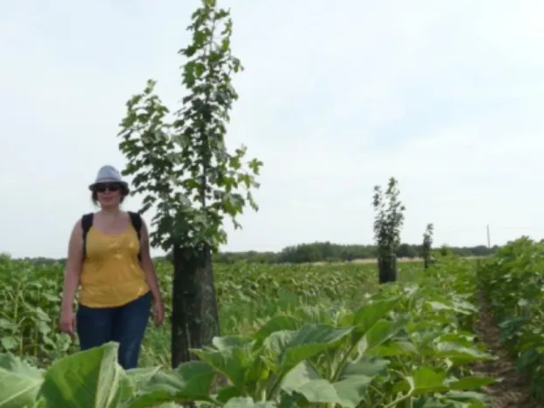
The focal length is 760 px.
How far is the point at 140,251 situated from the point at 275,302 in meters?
7.27

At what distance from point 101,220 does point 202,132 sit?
270 centimetres

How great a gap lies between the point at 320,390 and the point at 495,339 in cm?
1032

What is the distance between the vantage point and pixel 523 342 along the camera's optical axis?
6.94 m

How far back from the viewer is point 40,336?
960 centimetres

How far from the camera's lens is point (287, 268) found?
2299cm

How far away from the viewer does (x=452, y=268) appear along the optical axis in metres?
12.8

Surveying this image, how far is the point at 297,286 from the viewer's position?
20384 millimetres

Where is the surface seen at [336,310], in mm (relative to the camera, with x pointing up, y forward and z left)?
(-369, 2638, -222)

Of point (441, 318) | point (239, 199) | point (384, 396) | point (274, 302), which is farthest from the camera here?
point (274, 302)

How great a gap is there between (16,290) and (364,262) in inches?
1719

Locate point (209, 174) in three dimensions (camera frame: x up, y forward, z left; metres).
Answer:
(0.28, 7.41, 0.61)

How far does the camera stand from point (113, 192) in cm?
498

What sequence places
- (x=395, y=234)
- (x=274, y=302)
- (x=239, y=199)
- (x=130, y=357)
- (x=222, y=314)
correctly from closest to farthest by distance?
(x=130, y=357), (x=239, y=199), (x=222, y=314), (x=274, y=302), (x=395, y=234)

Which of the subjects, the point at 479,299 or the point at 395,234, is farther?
the point at 395,234

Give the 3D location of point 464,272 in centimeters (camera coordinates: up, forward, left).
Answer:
(-115, 1285, -324)

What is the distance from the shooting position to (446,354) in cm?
301

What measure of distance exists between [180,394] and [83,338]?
12.7 ft

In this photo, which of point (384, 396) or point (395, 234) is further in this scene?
point (395, 234)

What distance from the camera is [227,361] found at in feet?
4.52

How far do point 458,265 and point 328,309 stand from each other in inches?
508

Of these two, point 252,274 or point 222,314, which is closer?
point 222,314

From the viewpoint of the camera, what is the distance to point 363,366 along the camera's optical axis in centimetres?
193
